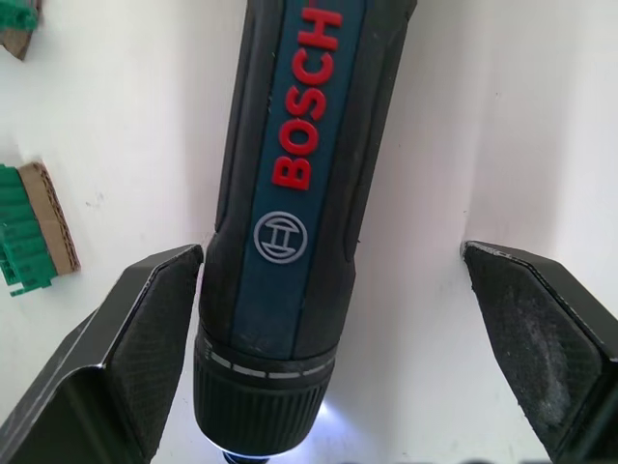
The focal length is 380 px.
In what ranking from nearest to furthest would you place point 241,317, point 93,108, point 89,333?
point 89,333, point 241,317, point 93,108

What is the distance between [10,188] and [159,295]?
10.4 cm

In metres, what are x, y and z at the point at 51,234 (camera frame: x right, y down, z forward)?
(-0.099, 0.002, 0.142)

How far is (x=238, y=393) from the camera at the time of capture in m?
0.088

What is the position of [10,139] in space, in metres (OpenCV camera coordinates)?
(-0.115, -0.034, 0.143)

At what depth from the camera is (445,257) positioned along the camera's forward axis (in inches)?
4.13

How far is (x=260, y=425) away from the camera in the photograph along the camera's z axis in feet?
0.302

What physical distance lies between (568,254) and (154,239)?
0.123 m

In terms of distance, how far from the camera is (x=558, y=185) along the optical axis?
9.7 cm

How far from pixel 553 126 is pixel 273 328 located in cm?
8.5

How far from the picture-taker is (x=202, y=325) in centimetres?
9.3

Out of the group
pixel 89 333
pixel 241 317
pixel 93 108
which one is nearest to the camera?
pixel 89 333

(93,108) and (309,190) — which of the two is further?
(93,108)

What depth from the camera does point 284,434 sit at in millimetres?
95

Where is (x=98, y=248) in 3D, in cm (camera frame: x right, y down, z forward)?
(-7.9, 0.8, 13.9)

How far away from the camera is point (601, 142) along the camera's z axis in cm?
9.3

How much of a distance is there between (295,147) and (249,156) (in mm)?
10

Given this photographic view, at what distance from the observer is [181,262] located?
3.46 inches

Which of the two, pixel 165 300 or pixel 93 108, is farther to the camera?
pixel 93 108

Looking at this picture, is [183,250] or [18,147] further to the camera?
[18,147]

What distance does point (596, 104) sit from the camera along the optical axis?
9.2cm

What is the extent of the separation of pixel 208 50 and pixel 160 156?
0.035 m

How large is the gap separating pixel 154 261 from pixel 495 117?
90mm
